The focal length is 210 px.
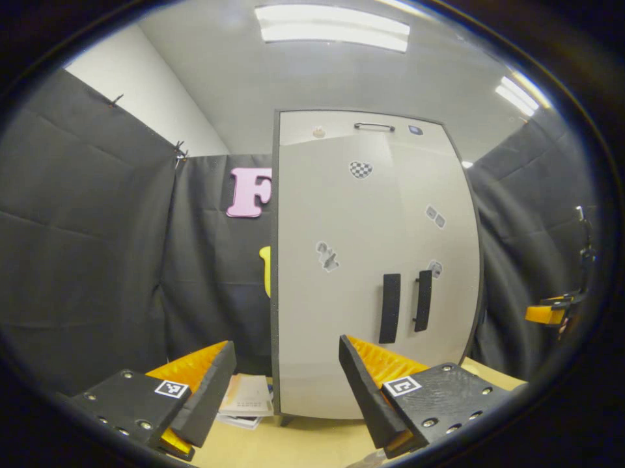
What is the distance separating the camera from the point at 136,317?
59.6 centimetres

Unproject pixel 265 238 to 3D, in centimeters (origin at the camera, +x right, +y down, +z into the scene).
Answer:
(-24.3, 2.5, 106.8)

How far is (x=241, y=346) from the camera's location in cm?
87.9

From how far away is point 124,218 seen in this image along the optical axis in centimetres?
64.2

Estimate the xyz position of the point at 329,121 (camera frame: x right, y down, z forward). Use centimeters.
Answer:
(6.8, -40.3, 57.0)

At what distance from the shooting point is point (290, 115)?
0.581m

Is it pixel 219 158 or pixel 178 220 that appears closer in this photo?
pixel 178 220

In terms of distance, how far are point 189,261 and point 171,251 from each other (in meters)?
0.119

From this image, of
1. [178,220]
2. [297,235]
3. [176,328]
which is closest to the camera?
[297,235]

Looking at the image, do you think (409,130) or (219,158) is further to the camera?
(219,158)

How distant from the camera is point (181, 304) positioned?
836 millimetres

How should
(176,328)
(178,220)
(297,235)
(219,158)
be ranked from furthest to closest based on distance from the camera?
(219,158) > (178,220) > (176,328) > (297,235)

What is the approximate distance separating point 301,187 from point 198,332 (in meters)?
0.937

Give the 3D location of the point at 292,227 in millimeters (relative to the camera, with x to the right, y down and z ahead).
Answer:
(-46, -17, 489)

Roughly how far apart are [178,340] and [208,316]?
0.245 metres

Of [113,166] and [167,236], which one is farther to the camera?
[167,236]

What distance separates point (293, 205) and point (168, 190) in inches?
36.85

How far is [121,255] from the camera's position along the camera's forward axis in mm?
599

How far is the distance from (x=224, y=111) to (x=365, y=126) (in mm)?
2195

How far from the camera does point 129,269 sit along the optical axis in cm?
63.3

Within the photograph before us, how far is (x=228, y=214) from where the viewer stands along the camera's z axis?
3.476ft

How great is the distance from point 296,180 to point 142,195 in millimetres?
839

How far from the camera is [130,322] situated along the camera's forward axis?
0.553 meters
